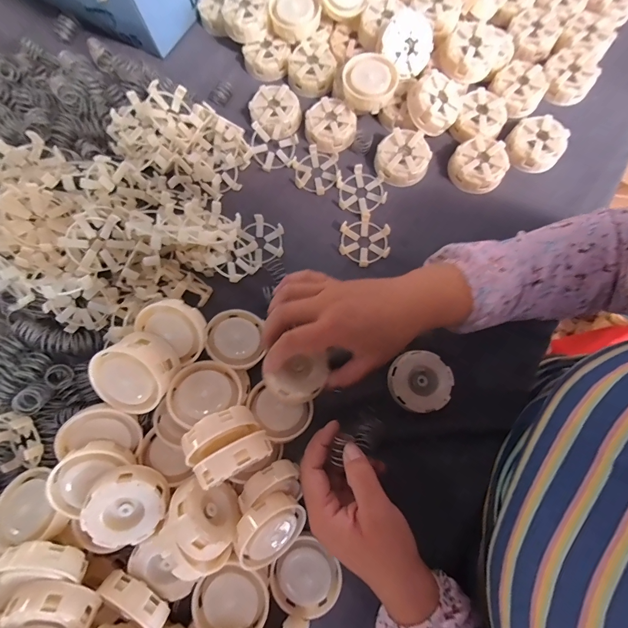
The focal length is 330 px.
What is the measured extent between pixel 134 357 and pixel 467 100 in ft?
1.606

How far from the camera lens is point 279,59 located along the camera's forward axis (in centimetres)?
45.6

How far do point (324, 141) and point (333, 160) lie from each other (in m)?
0.025

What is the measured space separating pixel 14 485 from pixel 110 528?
11.4cm

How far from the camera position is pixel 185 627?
1.039ft

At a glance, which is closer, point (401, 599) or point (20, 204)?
point (401, 599)

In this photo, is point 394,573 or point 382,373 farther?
point 382,373

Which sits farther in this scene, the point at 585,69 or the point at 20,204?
the point at 585,69

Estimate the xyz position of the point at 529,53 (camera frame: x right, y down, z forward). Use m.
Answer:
(0.300, -0.363, 0.463)

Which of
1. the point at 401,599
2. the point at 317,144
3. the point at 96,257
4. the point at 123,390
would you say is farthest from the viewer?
the point at 317,144

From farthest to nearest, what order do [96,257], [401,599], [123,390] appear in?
[96,257]
[123,390]
[401,599]

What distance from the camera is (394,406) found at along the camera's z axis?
368 mm

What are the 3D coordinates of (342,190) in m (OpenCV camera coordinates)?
(0.036, -0.160, 0.429)

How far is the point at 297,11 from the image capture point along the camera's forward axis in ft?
1.417

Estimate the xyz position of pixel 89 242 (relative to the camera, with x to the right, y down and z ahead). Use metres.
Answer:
(-0.229, -0.073, 0.339)

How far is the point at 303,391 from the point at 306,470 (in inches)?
2.75

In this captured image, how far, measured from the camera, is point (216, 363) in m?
0.340

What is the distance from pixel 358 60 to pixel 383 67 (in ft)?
0.105

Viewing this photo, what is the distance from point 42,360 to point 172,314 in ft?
0.534

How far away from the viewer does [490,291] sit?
0.296 meters

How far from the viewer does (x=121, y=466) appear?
0.298 metres

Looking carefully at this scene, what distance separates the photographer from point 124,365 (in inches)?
11.51

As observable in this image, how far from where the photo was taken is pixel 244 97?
1.535 feet
